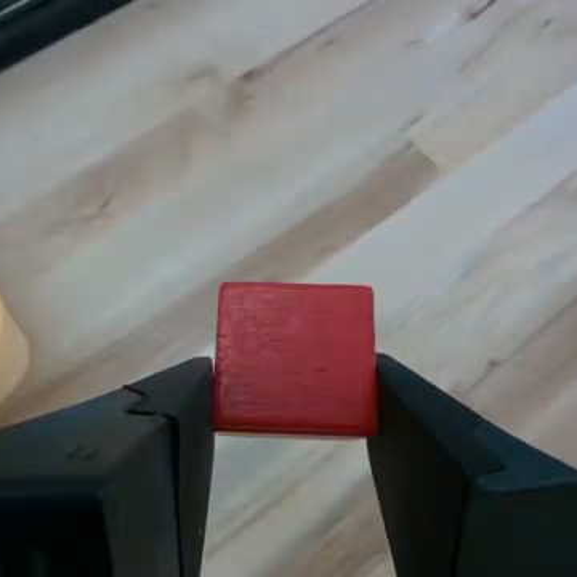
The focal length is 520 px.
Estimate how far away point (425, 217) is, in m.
0.299
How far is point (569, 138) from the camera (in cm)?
31.7
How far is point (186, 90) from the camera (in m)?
0.326
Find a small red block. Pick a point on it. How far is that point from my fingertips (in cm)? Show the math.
Where the fingertips would meet: pixel (283, 384), depth ≈ 11.0 cm
Small red block: pixel (297, 361), depth ≈ 9.9 cm
Ahead = object depth − fingertip depth = 9.9 − 11.0 = -1.1 cm
Right of the fingertips ≈ 0.2 cm
Down from the fingertips ≈ -0.6 cm
Distance = √(ahead² + right² + down²) = √((-1.1)² + 0.2² + (-0.6)²) = 1.3 cm
